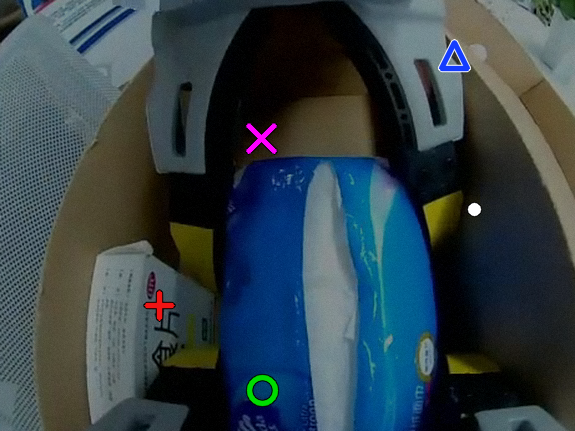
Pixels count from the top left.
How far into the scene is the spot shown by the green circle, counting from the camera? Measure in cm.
~6.8 centimetres

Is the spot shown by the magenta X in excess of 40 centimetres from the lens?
No

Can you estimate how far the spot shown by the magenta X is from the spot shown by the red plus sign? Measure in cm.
~13.4 centimetres

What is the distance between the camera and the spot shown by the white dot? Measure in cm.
~8.8 centimetres

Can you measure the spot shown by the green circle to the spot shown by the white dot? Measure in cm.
~10.5 centimetres

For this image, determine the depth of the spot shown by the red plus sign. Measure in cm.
~8.8 centimetres

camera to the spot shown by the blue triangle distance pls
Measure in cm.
~8.9 centimetres

